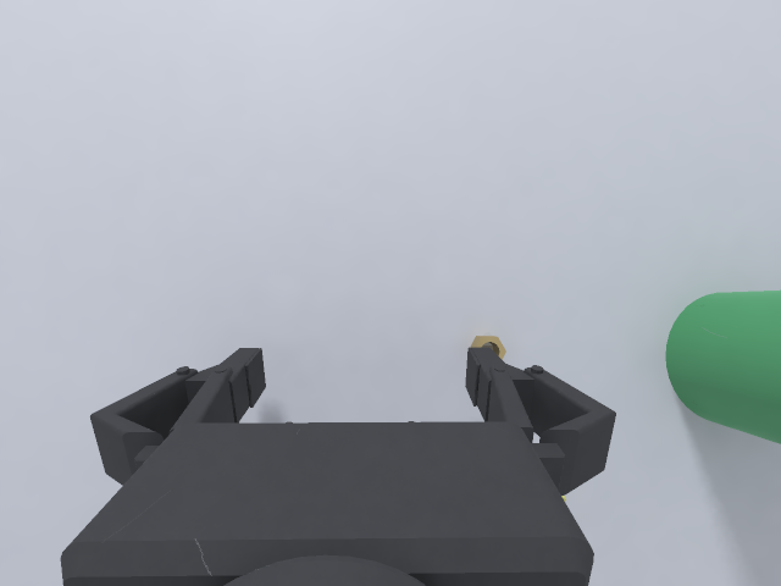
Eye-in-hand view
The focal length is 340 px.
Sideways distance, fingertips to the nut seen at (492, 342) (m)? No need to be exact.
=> 0.07 m to the right
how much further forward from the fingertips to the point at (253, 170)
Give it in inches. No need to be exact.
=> about 2 in
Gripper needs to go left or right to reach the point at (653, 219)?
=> right
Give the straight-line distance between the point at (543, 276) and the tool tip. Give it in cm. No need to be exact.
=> about 11 cm
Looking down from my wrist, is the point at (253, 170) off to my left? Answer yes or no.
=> yes
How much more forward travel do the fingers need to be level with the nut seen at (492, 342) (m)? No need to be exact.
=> about 0.02 m
